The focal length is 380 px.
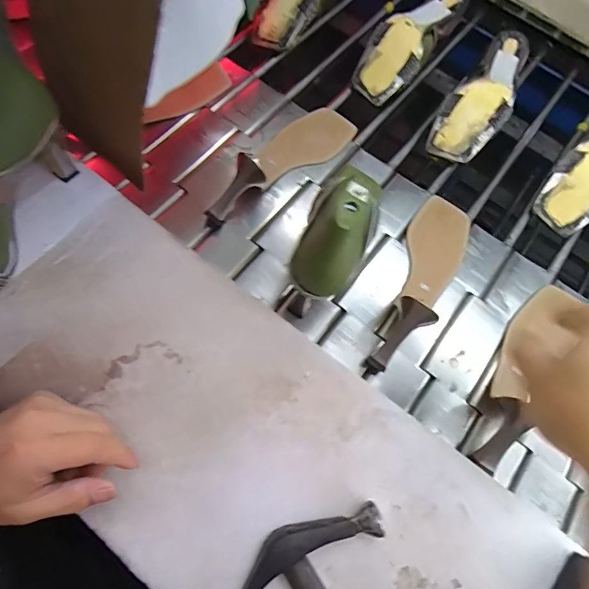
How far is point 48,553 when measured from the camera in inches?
15.87

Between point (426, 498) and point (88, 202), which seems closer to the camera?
point (426, 498)

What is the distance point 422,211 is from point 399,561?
1.318 ft

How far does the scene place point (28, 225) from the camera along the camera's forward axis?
37.4 centimetres

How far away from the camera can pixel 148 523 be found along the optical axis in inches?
12.25

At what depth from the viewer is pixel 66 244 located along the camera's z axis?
0.38 m

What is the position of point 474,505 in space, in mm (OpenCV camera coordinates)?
(162, 193, 356)

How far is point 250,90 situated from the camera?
578 millimetres

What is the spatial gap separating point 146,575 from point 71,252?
30.9 centimetres

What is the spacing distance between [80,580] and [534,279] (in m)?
0.67

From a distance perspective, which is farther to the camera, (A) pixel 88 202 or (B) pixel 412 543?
(A) pixel 88 202

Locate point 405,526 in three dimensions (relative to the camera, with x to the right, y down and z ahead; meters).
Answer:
(0.097, 0.206, 0.341)

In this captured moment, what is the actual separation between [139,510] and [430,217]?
474 millimetres

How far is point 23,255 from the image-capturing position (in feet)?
1.20

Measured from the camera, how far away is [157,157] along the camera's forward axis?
51.4cm

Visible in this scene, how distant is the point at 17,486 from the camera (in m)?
0.24

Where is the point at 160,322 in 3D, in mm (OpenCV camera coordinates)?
(-137, 28, 373)

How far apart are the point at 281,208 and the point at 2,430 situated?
1.259 ft

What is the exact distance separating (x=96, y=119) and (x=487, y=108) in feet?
1.63

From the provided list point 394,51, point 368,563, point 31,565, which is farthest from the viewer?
point 394,51

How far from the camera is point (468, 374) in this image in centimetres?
46.2

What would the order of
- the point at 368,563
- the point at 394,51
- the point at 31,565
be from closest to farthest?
the point at 368,563 → the point at 31,565 → the point at 394,51

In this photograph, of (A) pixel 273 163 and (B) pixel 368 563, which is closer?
(B) pixel 368 563
